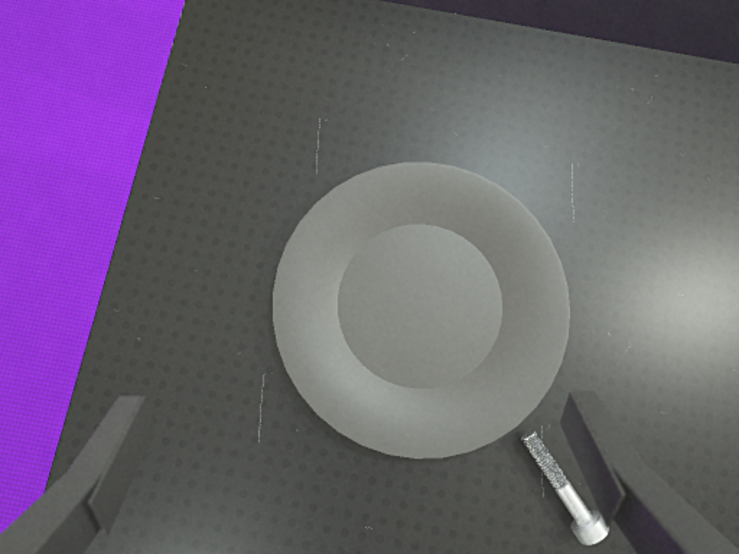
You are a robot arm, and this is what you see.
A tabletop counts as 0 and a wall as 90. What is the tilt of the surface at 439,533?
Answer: 0°.
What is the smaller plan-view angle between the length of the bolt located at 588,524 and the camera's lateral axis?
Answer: 57°.
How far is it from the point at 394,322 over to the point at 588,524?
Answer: 19.3 cm.
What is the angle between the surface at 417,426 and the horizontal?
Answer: 11°.
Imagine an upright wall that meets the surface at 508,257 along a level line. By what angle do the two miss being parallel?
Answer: 72°.
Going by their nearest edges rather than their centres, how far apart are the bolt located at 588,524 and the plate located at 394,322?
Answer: 1.0 cm.
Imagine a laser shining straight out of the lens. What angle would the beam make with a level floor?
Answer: 80°.
